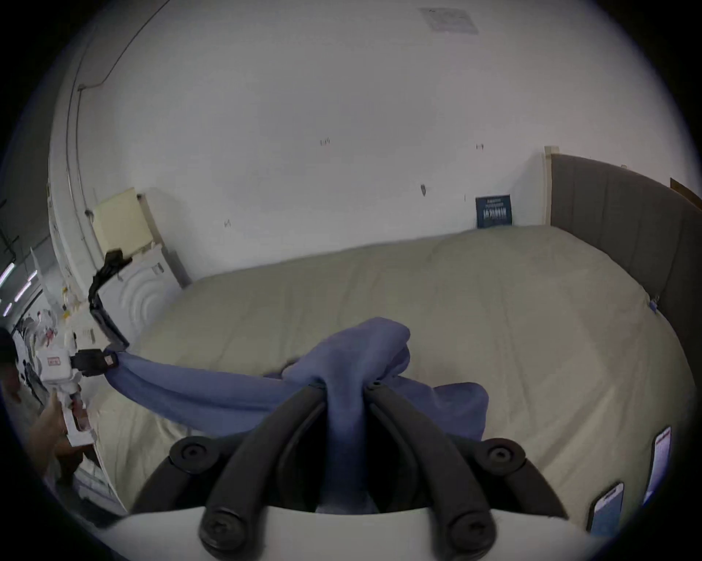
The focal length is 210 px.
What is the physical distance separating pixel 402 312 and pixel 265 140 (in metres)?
0.881

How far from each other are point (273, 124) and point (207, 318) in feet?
2.711

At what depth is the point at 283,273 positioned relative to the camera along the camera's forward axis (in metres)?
0.821

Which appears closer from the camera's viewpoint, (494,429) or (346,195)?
(494,429)

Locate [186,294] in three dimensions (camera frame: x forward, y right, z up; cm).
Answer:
(96.5, -96.3, -7.7)

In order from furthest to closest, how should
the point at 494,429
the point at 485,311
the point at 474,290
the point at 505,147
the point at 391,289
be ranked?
the point at 505,147 > the point at 391,289 > the point at 474,290 > the point at 485,311 > the point at 494,429

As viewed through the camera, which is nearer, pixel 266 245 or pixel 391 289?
pixel 391 289

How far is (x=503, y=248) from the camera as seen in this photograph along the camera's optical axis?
0.541 metres

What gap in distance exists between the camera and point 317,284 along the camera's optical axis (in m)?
0.652

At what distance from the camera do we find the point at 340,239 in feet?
3.027

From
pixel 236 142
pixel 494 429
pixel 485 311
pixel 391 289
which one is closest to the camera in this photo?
pixel 494 429

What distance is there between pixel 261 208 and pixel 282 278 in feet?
1.296

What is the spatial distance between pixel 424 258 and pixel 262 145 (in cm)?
81.9

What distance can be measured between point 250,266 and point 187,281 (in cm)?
69.7

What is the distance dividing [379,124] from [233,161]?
68.2 cm

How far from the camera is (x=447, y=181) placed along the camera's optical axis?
716 mm

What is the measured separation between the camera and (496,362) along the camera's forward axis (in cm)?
26.8

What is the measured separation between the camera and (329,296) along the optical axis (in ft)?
1.885

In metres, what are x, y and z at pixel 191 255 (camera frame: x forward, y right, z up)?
(1.122, -1.075, 0.169)

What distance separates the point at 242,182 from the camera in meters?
0.831

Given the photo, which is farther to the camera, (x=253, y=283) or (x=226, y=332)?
(x=253, y=283)

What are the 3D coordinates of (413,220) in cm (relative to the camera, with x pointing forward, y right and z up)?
(82.6, 26.1, 25.6)

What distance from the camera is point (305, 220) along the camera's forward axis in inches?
35.34
